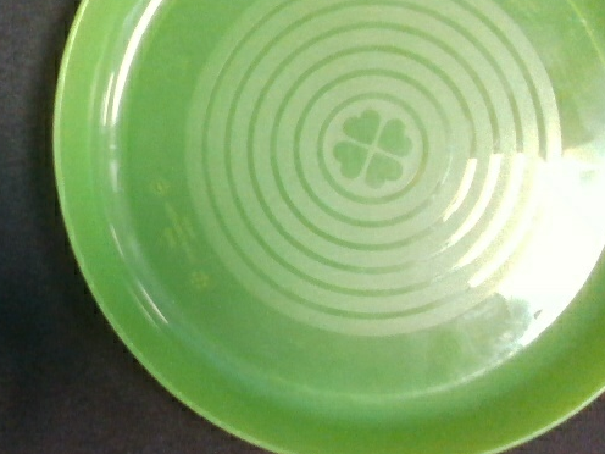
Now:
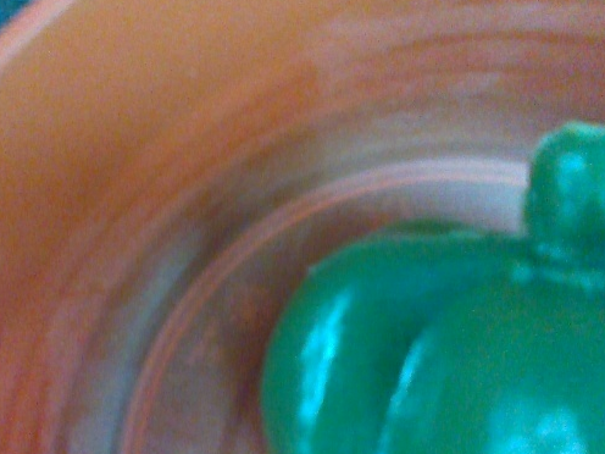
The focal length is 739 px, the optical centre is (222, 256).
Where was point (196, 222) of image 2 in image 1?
out of view
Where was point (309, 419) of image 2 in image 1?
out of view
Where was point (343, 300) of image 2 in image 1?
out of view
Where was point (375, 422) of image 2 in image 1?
out of view
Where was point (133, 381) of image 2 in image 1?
out of view
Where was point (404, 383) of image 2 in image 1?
out of view
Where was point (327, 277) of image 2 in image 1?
out of view
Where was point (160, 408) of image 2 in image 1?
out of view
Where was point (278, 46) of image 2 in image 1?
out of view
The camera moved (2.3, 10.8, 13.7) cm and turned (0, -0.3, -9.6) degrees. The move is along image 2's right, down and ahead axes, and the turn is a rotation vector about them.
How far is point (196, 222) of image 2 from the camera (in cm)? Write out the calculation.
In image 1: out of view, so can't triangulate
Estimated depth ≈ 8.7 cm
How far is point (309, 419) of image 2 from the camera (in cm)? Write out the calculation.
In image 1: out of view, so can't triangulate
Estimated depth ≈ 5.9 cm
